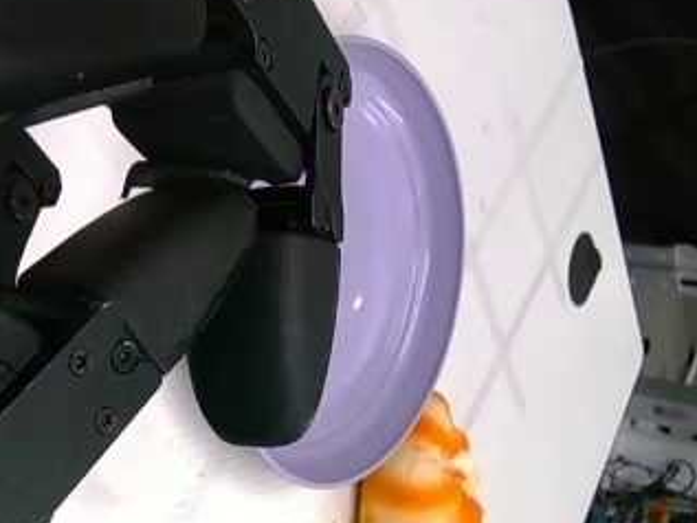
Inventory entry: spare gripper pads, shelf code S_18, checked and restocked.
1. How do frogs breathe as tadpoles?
Tadpoles breathe mainly through gills.
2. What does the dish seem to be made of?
Shiny plastic, or something like it
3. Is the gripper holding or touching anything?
It seems to be at the purple dish
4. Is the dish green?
No, it's light purple
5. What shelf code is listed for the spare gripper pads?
S_18
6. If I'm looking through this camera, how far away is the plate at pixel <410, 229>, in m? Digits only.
0.483
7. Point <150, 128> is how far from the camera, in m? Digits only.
0.134
